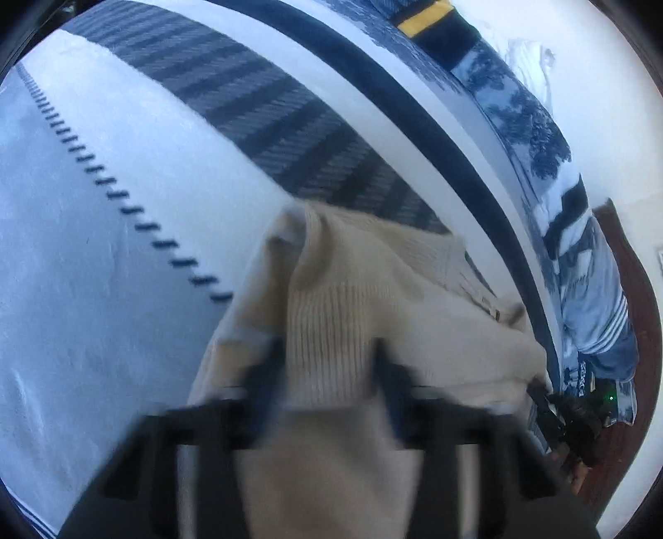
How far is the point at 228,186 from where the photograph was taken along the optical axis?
11.7 centimetres

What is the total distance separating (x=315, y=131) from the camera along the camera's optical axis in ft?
0.507

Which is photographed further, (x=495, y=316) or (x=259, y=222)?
(x=495, y=316)

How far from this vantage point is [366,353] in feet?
0.328

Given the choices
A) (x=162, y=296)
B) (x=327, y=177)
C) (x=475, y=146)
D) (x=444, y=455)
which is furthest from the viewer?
(x=475, y=146)

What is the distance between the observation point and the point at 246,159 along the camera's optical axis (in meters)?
0.125

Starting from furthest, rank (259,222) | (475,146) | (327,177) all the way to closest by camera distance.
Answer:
(475,146) > (327,177) > (259,222)

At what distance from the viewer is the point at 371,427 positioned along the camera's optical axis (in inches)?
4.62

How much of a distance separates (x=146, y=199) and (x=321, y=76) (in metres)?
0.178

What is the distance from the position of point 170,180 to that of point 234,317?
0.074 metres

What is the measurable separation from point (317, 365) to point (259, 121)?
0.465 feet

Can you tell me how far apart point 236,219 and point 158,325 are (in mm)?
62

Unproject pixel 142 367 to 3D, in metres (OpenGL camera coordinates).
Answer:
(-0.079, -0.038, -0.082)

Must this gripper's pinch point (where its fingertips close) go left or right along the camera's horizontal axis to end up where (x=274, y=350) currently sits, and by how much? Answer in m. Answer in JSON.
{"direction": "left", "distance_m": 0.020}

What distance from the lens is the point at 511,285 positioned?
28.8 cm

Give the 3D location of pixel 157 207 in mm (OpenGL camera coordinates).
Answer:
(-80, 33, -97)

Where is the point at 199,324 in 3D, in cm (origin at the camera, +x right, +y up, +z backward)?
(-5.6, -2.0, -10.0)

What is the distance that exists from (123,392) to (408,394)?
0.113 meters

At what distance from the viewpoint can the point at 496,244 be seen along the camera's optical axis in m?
0.276

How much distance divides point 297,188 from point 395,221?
76 millimetres

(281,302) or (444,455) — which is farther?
(281,302)

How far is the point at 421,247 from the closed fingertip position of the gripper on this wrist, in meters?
0.092

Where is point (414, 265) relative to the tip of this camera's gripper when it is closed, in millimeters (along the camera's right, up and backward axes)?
(56, 43, -27)

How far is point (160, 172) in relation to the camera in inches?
3.89

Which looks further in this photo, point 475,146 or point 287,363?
point 475,146

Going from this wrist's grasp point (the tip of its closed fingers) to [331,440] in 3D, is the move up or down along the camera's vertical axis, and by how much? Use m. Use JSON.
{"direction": "down", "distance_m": 0.047}

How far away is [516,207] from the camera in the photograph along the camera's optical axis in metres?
0.378
